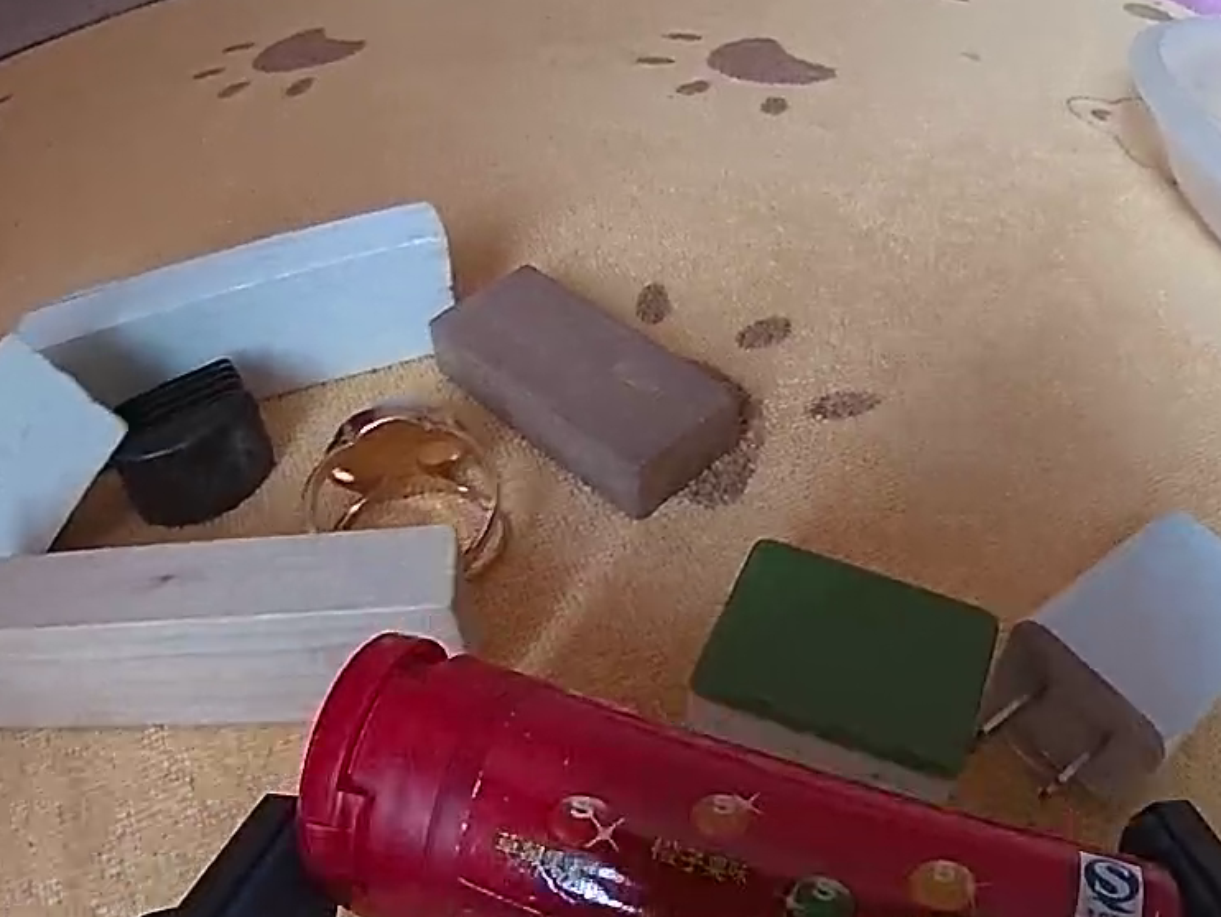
1. To carry something from the white charger plug over to the white block at (262, 303), which direction in the camera image does the arm travel, left or right?
A) right
B) left
B)
2. If a robot sorting these two by position mixed up its rule and ordered them left-to-right instead of right-to-left, which comes first, the white charger plug or the brown block at (588, 386)?
A) the brown block
B) the white charger plug
A)
3. To touch the green block at (844, 664) and then the brown block at (588, 386), should the gripper travel to the left or right?
A) right
B) left
B)
4. If the green block at (844, 664) were knocked directly away from the wooden block at (185, 633), would it slide toward the right or left edge of the picture?
A) left
B) right
B)
